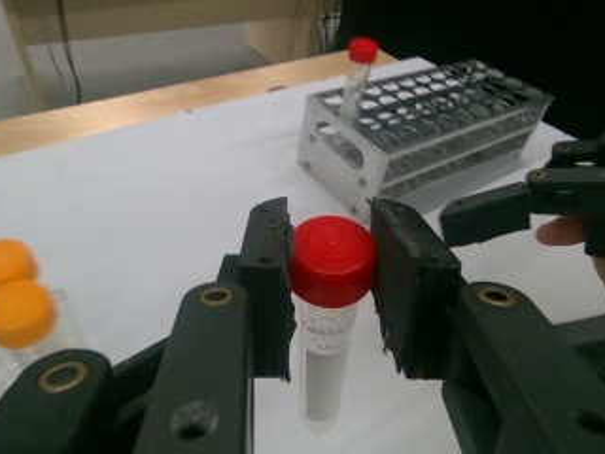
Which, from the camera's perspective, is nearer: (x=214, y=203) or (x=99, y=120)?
(x=214, y=203)

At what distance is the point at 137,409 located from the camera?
0.063m

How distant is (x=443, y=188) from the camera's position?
41.4 centimetres

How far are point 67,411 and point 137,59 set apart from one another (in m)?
2.300

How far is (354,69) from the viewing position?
314mm

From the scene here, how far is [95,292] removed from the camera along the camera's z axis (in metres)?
0.276

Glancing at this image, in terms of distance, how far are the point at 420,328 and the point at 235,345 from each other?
0.040 metres

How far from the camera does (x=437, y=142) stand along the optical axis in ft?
1.134

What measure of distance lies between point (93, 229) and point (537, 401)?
329 mm

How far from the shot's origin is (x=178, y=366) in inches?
2.23

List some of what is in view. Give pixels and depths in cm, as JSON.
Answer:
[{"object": "red cap", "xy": [331, 284], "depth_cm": 10.0}]

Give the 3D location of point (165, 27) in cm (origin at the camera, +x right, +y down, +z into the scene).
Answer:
(-50.0, -72.8, 147.1)

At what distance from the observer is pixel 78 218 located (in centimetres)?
32.2

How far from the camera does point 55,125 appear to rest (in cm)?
44.0

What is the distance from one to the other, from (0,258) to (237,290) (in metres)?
0.118

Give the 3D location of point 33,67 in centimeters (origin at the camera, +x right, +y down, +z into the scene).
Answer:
(-100.6, -59.7, 148.3)

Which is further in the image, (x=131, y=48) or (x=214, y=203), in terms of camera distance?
(x=131, y=48)
